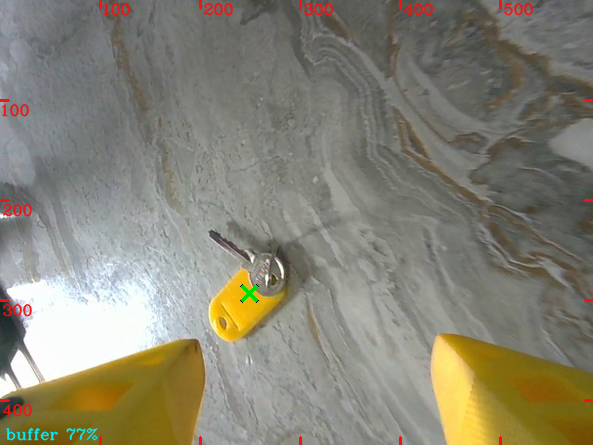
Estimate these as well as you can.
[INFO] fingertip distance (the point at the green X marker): 2.9 in.
